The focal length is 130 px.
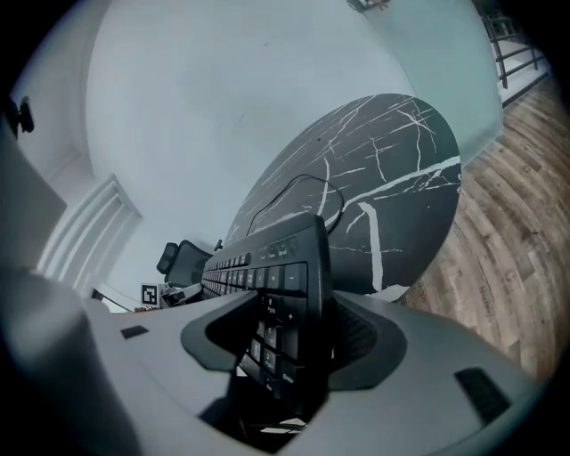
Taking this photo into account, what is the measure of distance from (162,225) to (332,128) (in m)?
1.973

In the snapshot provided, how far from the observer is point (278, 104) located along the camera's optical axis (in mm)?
520

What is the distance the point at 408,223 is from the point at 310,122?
2.297 ft

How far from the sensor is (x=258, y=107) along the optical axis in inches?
20.96

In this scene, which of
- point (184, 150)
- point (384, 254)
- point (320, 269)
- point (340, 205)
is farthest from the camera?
point (184, 150)

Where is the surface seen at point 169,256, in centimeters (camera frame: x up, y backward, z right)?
(-33.0, -118.7, -130.7)

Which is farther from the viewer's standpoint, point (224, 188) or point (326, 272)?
point (224, 188)

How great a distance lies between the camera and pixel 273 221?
1.009 feet

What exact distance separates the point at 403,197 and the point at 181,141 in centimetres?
108.5

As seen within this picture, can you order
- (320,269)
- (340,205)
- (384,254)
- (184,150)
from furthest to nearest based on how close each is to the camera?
1. (184,150)
2. (340,205)
3. (384,254)
4. (320,269)

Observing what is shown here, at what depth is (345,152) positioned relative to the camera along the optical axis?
23.2 centimetres

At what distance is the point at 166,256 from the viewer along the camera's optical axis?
46.38 inches

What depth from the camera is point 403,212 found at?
0.107 m

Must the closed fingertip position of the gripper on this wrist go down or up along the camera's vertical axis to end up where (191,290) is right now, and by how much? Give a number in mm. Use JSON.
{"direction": "down", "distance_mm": 120}

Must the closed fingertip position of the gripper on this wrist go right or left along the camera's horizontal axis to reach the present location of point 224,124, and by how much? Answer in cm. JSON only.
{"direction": "left", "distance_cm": 33.8}

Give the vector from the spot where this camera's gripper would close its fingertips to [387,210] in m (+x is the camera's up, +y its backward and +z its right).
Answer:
(0.069, -0.015, 0.111)

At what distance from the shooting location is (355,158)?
200 mm

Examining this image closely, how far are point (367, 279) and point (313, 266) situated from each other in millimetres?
65

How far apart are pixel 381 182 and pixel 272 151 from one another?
70.0cm

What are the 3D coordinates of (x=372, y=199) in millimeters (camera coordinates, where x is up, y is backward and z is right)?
(31, -142, 99)

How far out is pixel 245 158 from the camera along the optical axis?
743 mm

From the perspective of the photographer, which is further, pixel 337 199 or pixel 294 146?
pixel 294 146

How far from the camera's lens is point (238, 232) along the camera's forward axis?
19.57 inches

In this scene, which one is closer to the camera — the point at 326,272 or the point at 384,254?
the point at 326,272

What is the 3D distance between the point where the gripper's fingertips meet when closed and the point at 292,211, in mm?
180

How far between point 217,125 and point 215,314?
88.0 cm

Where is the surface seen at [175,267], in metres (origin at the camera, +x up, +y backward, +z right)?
(-0.454, -1.185, -1.238)
